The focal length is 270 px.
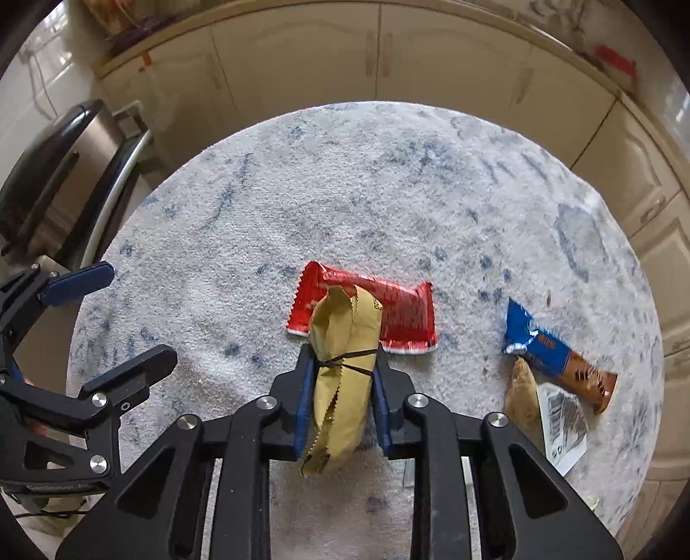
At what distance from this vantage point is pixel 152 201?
0.495 ft

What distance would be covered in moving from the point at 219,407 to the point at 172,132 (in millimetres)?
924

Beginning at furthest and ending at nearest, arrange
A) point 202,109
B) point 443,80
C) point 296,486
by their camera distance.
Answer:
point 202,109 > point 443,80 > point 296,486

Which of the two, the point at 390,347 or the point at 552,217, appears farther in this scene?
the point at 552,217

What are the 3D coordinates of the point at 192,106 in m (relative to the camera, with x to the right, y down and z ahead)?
(-0.442, -0.536, 0.584)

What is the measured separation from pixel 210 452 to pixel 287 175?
0.148 metres

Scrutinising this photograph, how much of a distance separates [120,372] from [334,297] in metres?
0.092

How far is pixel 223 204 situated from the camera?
0.146 metres

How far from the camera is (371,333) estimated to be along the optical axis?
9.7cm

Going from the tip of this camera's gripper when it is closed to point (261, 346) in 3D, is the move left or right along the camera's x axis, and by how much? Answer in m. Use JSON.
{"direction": "left", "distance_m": 0.036}

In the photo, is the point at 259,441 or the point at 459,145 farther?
the point at 459,145

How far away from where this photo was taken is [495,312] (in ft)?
0.392

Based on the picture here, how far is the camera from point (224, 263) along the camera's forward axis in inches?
5.16

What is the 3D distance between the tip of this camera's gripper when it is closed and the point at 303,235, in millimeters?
65

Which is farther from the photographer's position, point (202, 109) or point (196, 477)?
point (202, 109)

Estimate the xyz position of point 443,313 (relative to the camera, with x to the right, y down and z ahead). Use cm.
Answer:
(5.0, 1.5, 12.0)

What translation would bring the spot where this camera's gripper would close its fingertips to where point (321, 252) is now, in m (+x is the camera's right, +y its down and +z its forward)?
(-0.010, -0.052, 0.003)

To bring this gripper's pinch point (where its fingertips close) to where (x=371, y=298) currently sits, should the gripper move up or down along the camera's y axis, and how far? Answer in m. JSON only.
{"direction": "up", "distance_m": 0.031}

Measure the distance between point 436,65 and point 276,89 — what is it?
1.419 feet

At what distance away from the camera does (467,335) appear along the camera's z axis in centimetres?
11.6

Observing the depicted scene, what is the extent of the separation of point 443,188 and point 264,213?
0.109 m

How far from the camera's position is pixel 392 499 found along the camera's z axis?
3.48 inches

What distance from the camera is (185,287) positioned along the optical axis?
0.127 metres

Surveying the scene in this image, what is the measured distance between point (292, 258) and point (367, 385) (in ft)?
0.236

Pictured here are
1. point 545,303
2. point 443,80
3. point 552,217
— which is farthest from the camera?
point 443,80

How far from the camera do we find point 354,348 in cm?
9.3

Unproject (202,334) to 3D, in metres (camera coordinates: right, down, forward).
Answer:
(-0.067, 0.025, 0.117)
